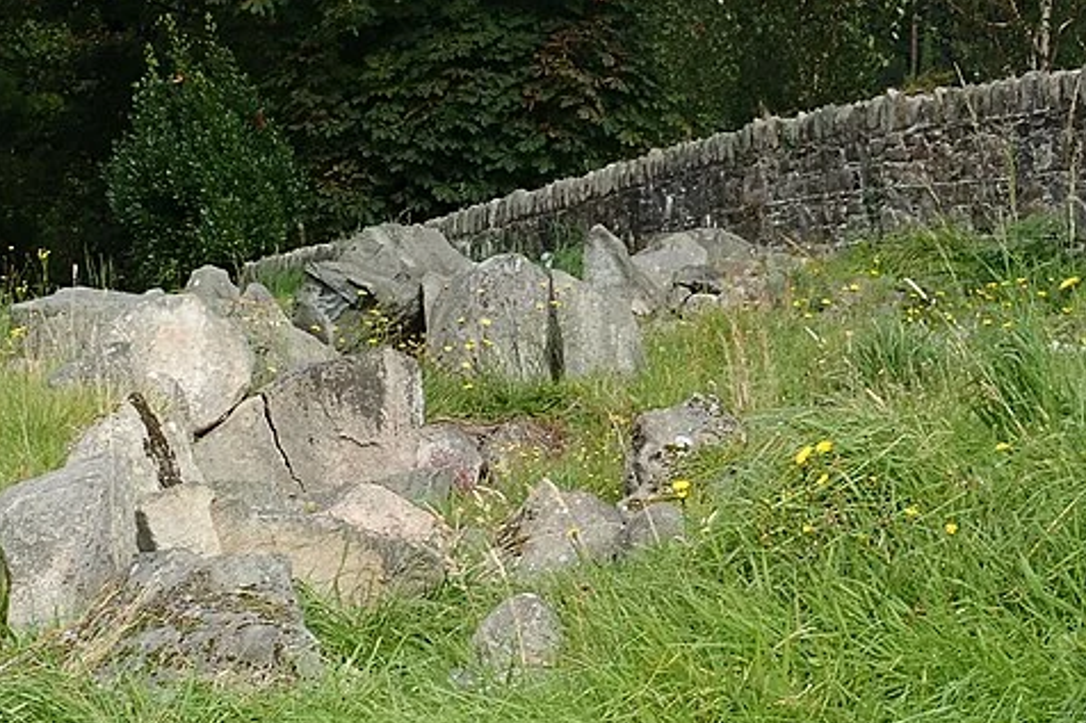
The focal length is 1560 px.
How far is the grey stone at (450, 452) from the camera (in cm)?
670.7
